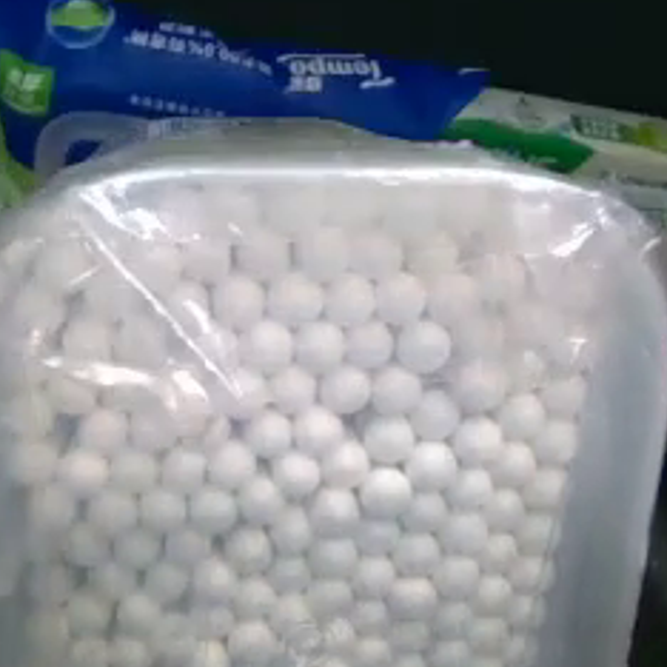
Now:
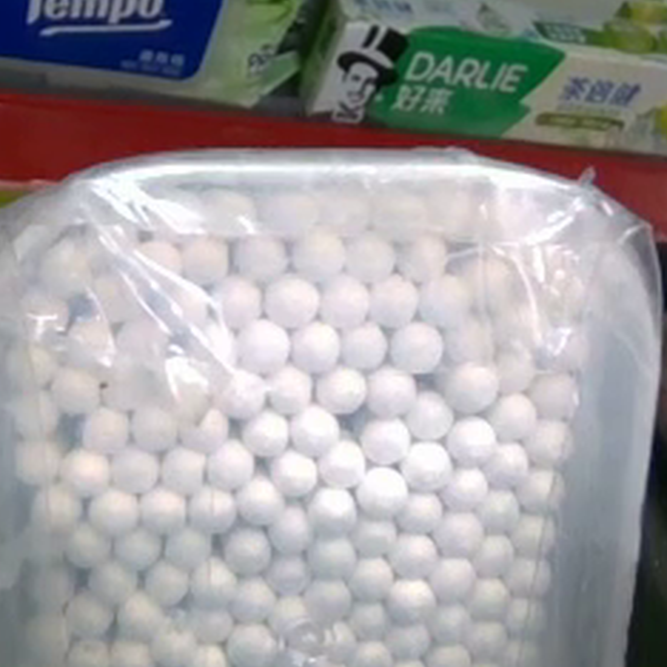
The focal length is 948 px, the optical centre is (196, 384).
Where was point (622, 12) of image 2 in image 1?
out of view
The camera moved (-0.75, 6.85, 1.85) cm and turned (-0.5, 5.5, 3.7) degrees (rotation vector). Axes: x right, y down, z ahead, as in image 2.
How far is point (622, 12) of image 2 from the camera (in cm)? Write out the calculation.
In image 1: out of view, so can't triangulate
Depth by eye ≈ 47.0 cm
